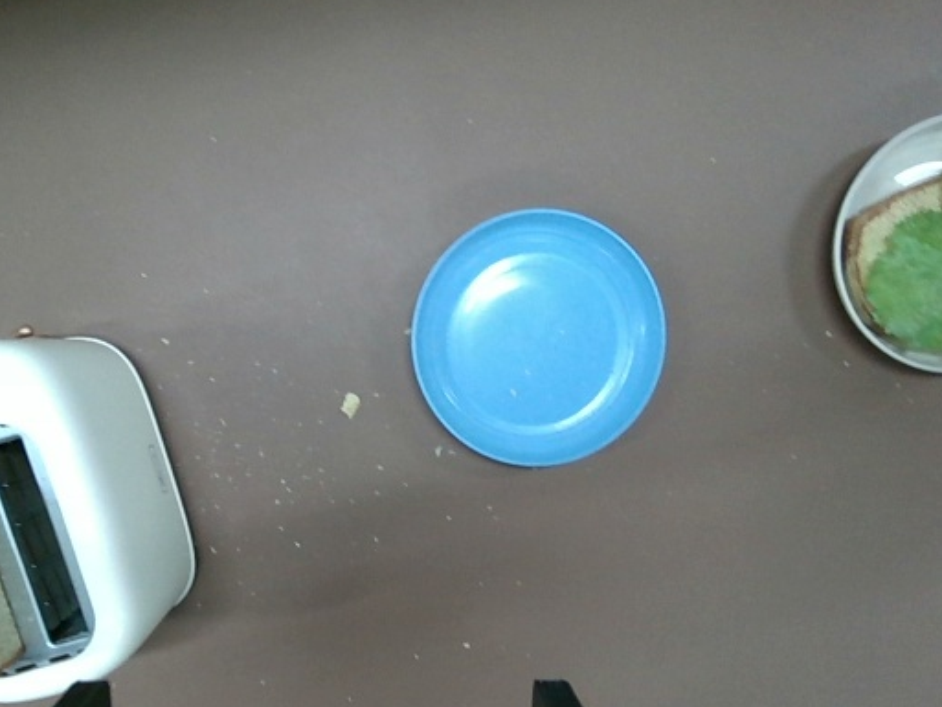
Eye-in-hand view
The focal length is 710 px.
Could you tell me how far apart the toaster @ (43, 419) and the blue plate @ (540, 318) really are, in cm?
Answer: about 36.9 centimeters
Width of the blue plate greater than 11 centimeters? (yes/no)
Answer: yes
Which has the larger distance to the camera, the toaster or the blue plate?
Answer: the blue plate
